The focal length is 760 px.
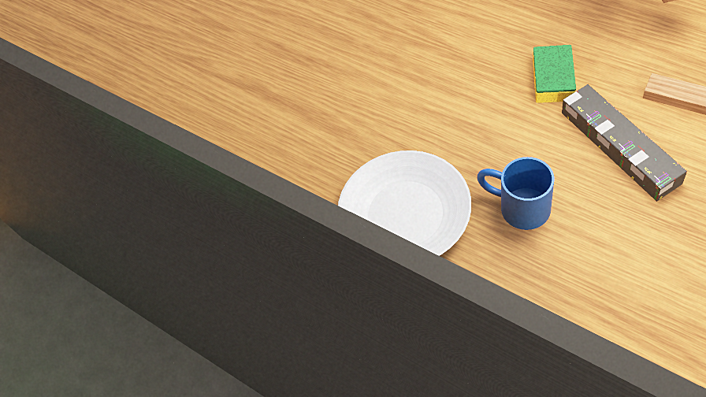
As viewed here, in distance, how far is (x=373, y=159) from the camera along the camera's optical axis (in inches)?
43.63

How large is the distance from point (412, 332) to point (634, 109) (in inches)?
23.92

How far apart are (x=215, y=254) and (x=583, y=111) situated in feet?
1.822

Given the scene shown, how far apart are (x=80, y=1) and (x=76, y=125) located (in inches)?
29.35

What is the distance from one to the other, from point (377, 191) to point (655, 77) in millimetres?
438

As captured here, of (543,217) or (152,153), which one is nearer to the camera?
(152,153)

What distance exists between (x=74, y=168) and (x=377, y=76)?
493 millimetres

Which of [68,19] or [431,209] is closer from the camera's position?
[431,209]

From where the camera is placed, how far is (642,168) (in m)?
1.018

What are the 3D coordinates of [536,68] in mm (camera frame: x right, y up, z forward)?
(275, 193, 1139)

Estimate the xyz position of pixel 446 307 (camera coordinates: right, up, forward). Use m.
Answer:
(0.071, -0.083, 0.578)

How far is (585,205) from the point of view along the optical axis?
1.041 meters

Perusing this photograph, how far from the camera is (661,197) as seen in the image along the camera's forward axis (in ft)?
3.358

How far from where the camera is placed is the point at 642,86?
1.128 metres

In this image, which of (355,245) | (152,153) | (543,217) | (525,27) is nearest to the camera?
(355,245)

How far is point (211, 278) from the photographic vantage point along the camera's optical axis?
3.370ft

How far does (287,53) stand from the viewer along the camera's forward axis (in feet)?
4.200

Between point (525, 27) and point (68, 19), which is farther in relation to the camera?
point (68, 19)

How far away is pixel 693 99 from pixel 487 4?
0.367m

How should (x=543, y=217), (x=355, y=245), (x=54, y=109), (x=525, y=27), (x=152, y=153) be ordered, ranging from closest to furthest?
(x=355, y=245), (x=152, y=153), (x=54, y=109), (x=543, y=217), (x=525, y=27)

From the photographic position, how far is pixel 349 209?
3.542ft

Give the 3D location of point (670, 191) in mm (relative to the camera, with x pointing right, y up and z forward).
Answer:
(428, 10, 1026)

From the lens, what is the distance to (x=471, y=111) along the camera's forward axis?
115.5 cm
